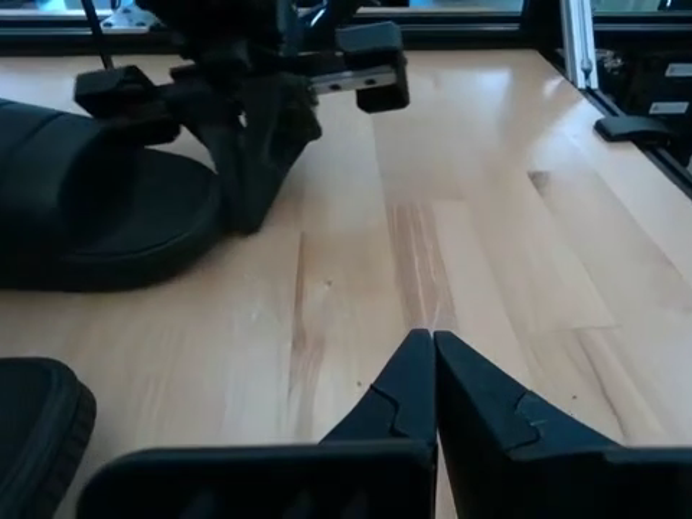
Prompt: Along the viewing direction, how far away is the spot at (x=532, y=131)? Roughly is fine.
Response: It's about 13 in away.

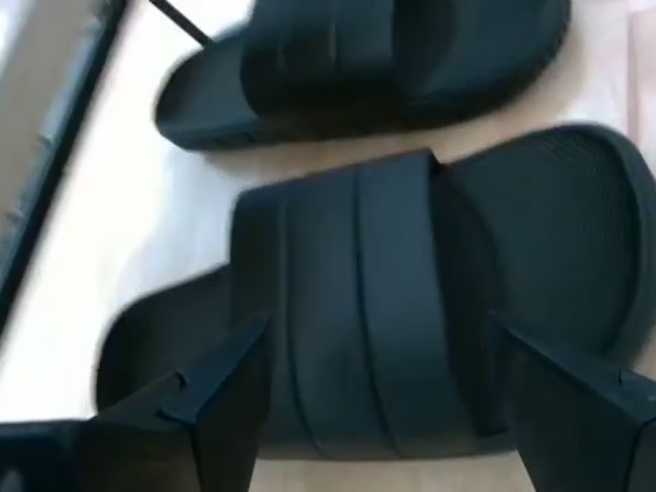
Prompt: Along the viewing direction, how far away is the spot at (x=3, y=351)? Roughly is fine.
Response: It's about 16 in away.

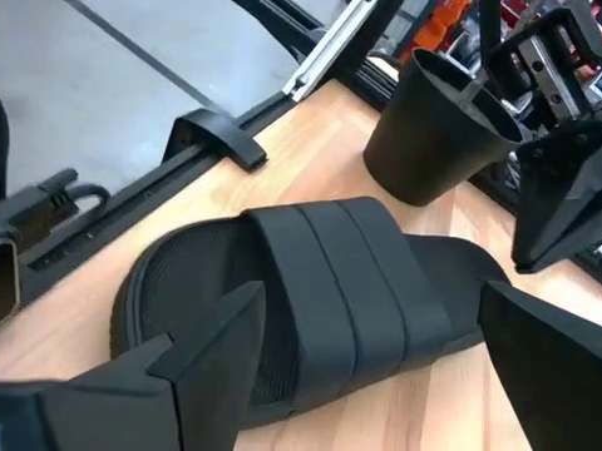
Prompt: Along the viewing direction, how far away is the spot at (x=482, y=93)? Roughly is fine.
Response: It's about 14 in away.

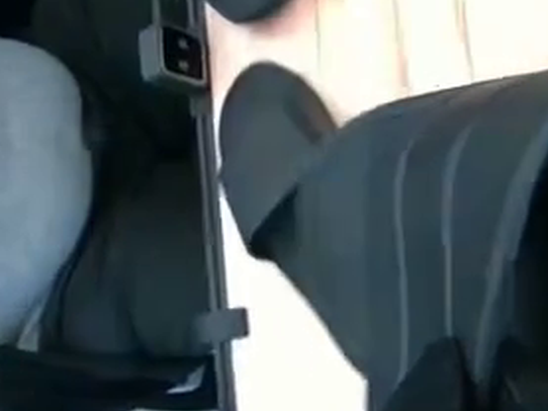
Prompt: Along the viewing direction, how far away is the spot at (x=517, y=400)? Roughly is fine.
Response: It's about 3 in away.

